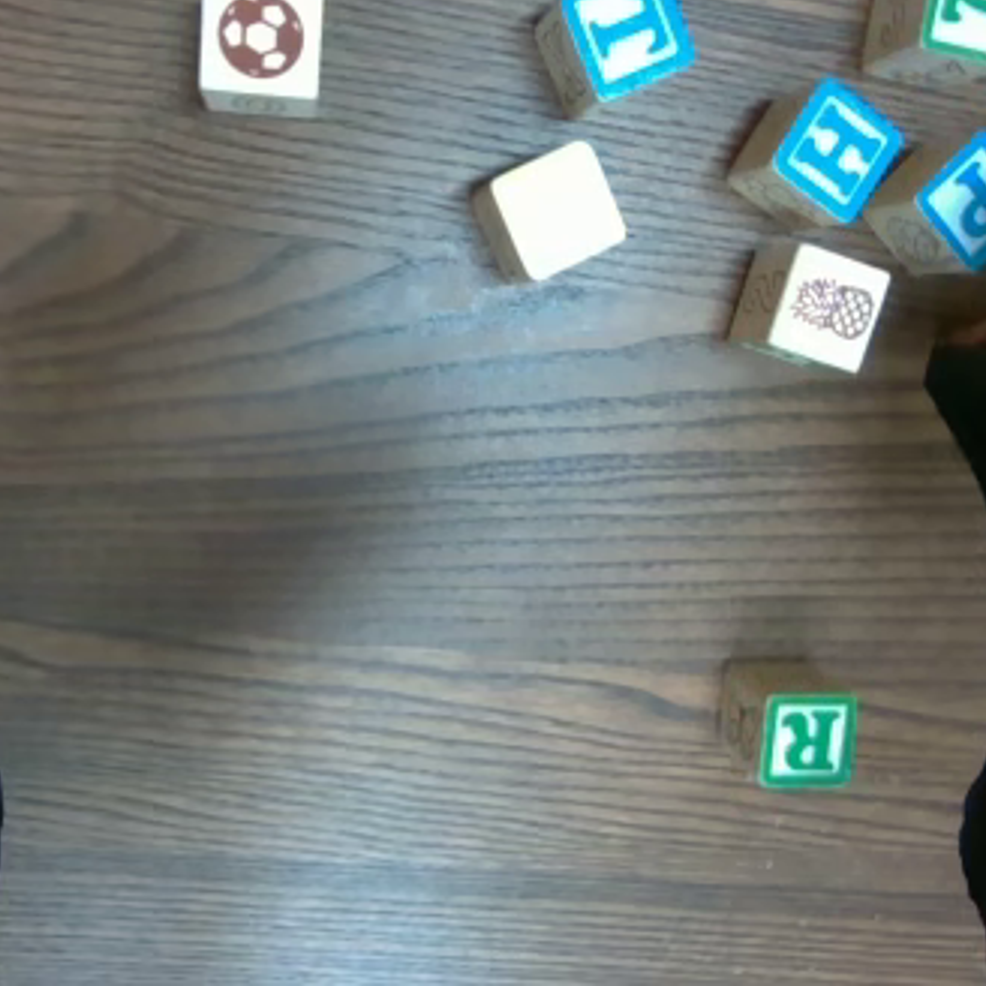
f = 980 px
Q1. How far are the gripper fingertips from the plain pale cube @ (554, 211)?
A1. Measured at the fingertips, my distance to the plain pale cube @ (554, 211) is 19.7 centimeters.

